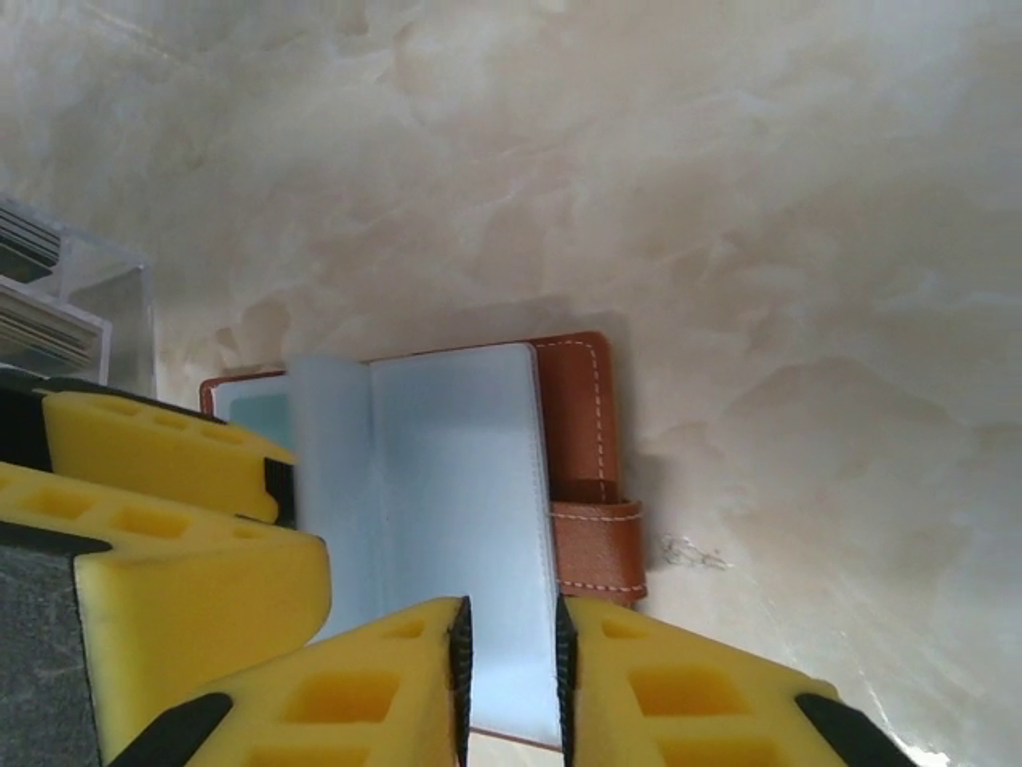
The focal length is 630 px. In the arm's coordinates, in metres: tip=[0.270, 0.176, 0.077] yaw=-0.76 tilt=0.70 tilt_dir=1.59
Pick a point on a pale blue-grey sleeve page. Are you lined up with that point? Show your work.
Pale blue-grey sleeve page: at (459, 422)
Where the gripper would land if lowered vertically: (642, 550)
Error right in the picture ≈ -0.046 m
Error up in the picture ≈ 0.028 m
Picture right, in the arm's axes = (cos(yaw), sin(yaw)) = (cos(-0.76), sin(-0.76)) = (0.725, -0.689)
Picture up, in the arm's axes = (-sin(yaw), cos(yaw)) = (0.689, 0.725)
Move = error right × picture right + error up × picture up = -0.046 × (0.725, -0.689) + 0.028 × (0.689, 0.725) = (-0.014, 0.052) m
New position = tip + move = (0.270, 0.176) + (-0.014, 0.052) = (0.256, 0.228) m
Length of the move = √((-0.014)² + 0.052²) = 0.054 m
Lined up (within 0.02 m)? 0.054 ≥ 0.02, so no
